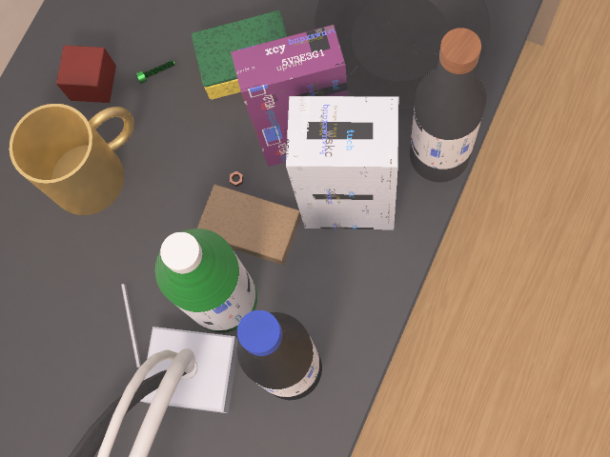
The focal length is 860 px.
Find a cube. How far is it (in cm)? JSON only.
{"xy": [86, 73], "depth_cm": 87.2}
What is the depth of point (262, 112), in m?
0.748
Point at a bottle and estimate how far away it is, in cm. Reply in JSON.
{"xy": [448, 109], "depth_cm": 70.4}
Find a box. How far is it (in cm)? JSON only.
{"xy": [251, 223], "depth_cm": 83.8}
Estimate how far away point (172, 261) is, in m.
0.656
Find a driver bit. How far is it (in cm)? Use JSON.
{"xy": [131, 326], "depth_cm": 83.7}
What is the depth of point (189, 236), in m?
0.660
